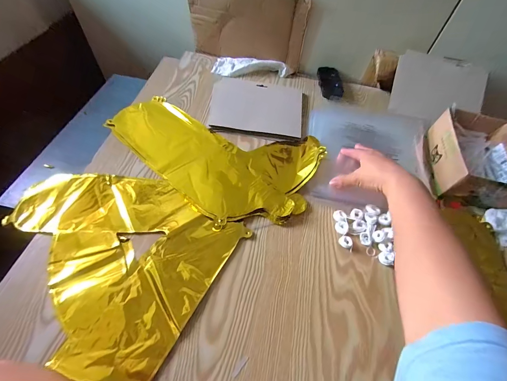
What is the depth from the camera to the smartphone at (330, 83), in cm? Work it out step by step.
Edges: (330, 67), (330, 99)
Actual size across the view ≈ 8.1 cm
Apparent size = 99 - 67 = 32 px
Focal length ≈ 260 px
Depth = focal length * actual size / apparent size = 260 * 8.1 / 32 = 65.8 cm
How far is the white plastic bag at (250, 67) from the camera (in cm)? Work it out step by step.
Edges: (212, 68), (289, 68)
Actual size across the view ≈ 19.8 cm
Apparent size = 289 - 212 = 77 px
Depth = focal length * actual size / apparent size = 260 * 19.8 / 77 = 66.9 cm
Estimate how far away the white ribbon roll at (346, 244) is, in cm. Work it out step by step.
Edges: (349, 236), (349, 251)
Actual size across the view ≈ 2.3 cm
Apparent size = 251 - 236 = 15 px
Depth = focal length * actual size / apparent size = 260 * 2.3 / 15 = 39.9 cm
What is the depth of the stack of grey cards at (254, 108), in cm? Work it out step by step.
Edges: (210, 101), (301, 115)
Actual size across the view ≈ 20.9 cm
Apparent size = sqrt((301 - 210)^2 + (115 - 101)^2) = 92 px
Depth = focal length * actual size / apparent size = 260 * 20.9 / 92 = 59.1 cm
